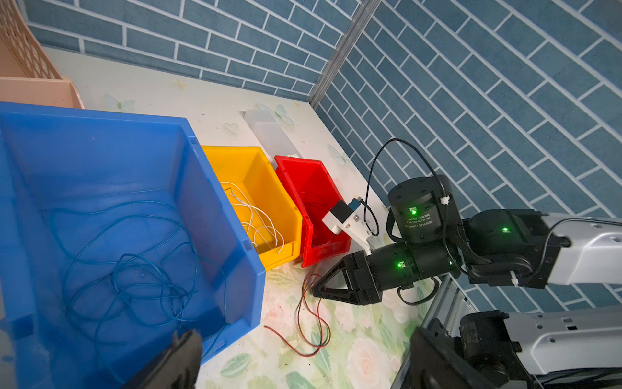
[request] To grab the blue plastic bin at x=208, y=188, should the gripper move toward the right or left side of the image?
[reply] left
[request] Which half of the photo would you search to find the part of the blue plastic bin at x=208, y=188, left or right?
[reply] left
